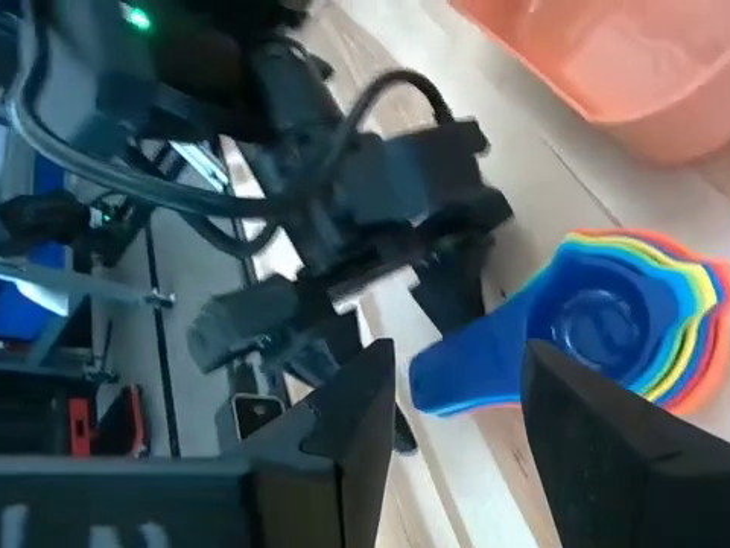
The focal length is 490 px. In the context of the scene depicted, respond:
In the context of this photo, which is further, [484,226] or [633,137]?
[484,226]

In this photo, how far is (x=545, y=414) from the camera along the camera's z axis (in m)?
0.084

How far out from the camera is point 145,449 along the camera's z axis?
2254mm

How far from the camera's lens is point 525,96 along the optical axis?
1.067ft

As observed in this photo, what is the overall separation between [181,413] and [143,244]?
4.054ft

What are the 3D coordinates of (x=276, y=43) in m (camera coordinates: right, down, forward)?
(-0.041, -0.107, 0.234)

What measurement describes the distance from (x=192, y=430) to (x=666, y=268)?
2.207 metres

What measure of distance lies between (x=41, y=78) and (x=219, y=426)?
255 mm

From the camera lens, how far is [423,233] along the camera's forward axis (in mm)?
265

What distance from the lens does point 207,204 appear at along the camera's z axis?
17.9 centimetres

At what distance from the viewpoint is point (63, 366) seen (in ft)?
8.872

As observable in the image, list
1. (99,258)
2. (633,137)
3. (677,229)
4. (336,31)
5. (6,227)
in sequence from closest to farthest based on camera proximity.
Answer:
1. (633,137)
2. (677,229)
3. (336,31)
4. (6,227)
5. (99,258)

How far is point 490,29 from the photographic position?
1.072ft

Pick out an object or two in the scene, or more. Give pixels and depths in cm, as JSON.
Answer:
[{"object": "basket", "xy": [680, 61], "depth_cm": 25.4}]

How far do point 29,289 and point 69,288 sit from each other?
5.64 inches

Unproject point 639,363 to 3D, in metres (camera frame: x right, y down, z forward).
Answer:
(0.103, 0.033, 0.174)

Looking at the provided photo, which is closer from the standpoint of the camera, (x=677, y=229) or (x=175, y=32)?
(x=175, y=32)

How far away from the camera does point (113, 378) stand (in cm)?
276.9
